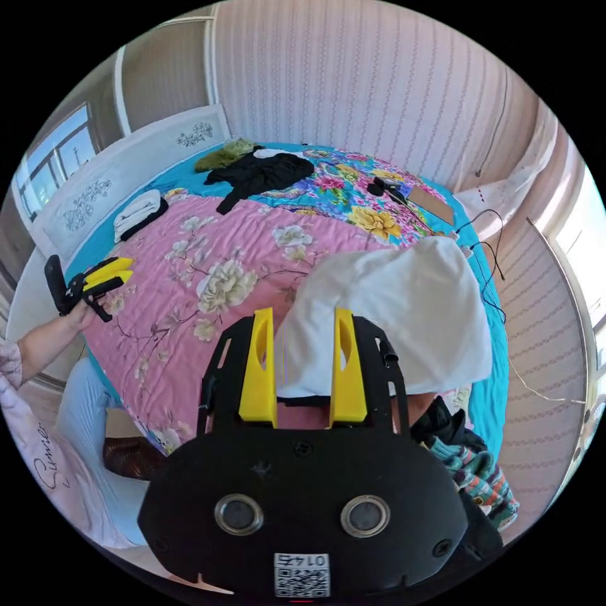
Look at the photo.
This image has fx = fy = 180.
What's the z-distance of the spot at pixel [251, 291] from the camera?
0.407m
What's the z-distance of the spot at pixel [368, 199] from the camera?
0.637m
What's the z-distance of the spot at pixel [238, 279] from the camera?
0.423m
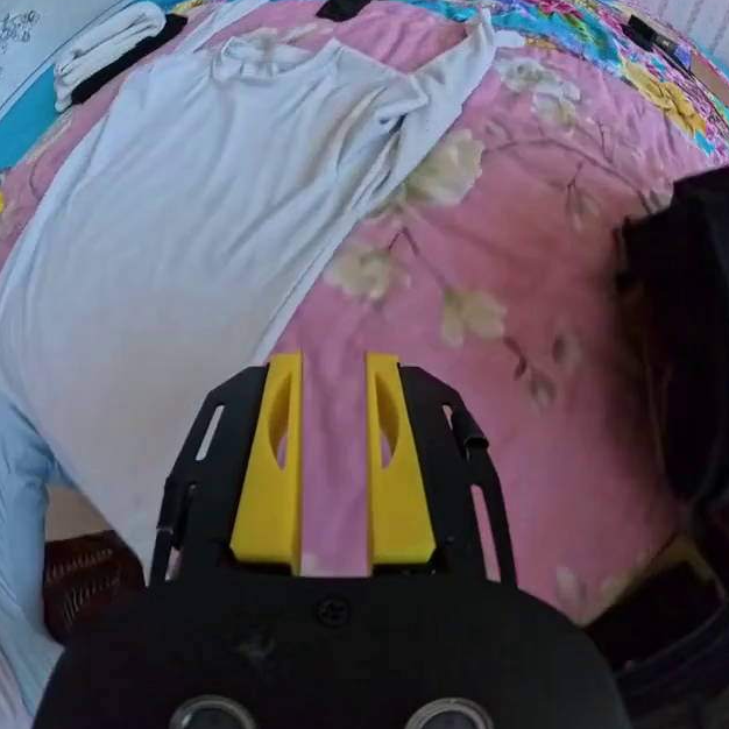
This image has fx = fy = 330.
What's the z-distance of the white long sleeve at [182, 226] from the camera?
0.258m
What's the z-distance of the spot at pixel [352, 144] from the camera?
0.269m
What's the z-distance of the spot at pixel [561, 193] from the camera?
0.242m
